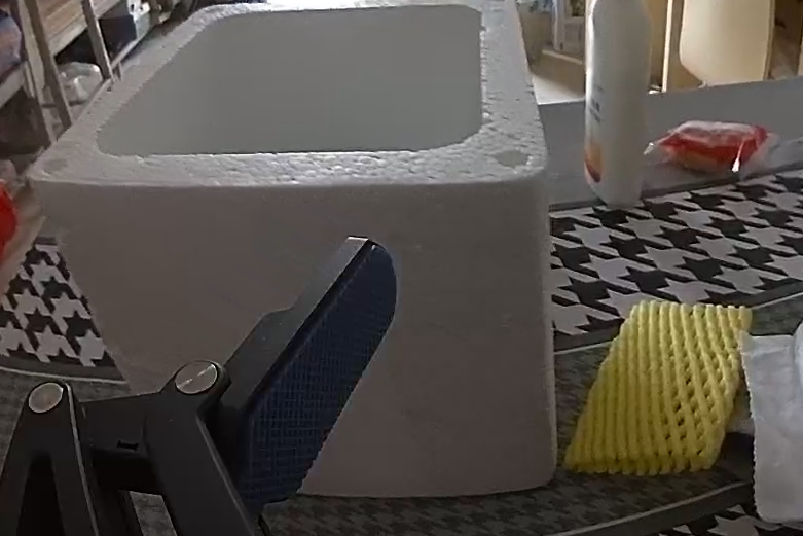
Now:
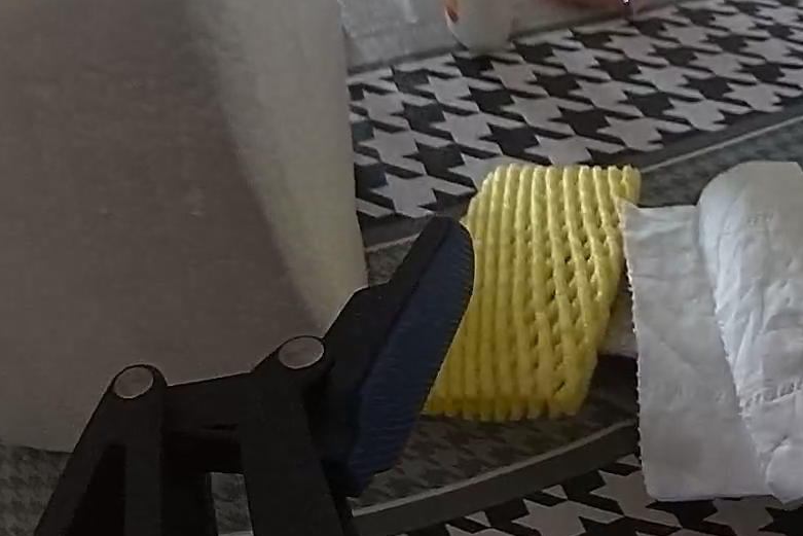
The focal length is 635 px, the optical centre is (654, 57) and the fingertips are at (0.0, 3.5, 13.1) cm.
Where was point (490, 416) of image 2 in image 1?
[645, 471]
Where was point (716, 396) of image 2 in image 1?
out of view
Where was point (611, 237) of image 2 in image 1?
[732, 355]
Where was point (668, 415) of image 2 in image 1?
[774, 469]
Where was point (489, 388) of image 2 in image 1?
[649, 450]
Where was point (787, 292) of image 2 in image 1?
out of view
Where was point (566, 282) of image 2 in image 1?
[701, 384]
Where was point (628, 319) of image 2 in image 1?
[746, 409]
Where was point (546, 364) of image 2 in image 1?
[691, 435]
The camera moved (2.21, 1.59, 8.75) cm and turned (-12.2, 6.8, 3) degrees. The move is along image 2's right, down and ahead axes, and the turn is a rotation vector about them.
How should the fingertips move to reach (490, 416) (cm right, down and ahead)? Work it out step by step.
Match in image 1: (645, 471)
Lens distortion: too large to triangulate
Depth by eye ≈ 15.1 cm
Right of the camera ≈ -4.5 cm
Down from the camera ≈ 9.9 cm
Offset = (right, down, depth) - fingertips = (-4.5, 9.9, 15.1) - (0.0, 3.5, 13.1) = (-4.5, 6.4, 2.0) cm
Between the fingers? no
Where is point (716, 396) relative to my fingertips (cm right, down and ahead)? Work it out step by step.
Match in image 1: out of view, so can't triangulate
Depth by eye ≈ 14.7 cm
Right of the camera ≈ 1.6 cm
Down from the camera ≈ 8.8 cm
Offset = (right, down, depth) - fingertips = (1.6, 8.8, 14.7) - (0.0, 3.5, 13.1) = (1.6, 5.3, 1.6) cm
Between the fingers? no
